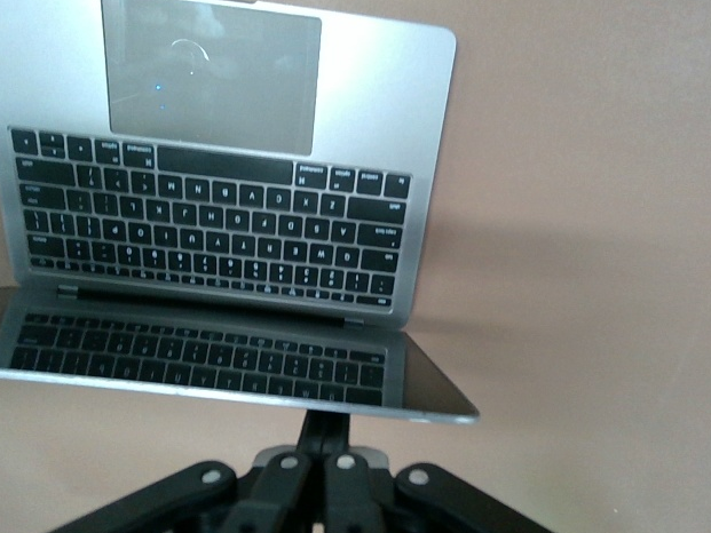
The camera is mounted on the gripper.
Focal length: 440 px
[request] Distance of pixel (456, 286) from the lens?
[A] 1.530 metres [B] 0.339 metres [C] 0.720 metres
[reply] B
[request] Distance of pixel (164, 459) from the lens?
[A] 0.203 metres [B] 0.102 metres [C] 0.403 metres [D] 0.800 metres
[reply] C
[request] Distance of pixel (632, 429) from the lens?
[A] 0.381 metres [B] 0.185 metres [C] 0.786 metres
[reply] A
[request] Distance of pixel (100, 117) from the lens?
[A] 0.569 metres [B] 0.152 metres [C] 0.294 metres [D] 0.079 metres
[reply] C
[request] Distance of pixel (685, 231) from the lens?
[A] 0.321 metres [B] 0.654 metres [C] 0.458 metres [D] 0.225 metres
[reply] A
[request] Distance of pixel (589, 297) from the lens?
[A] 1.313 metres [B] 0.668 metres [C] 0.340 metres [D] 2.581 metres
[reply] C
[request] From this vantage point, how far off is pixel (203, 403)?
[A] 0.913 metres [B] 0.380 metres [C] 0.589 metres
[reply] B
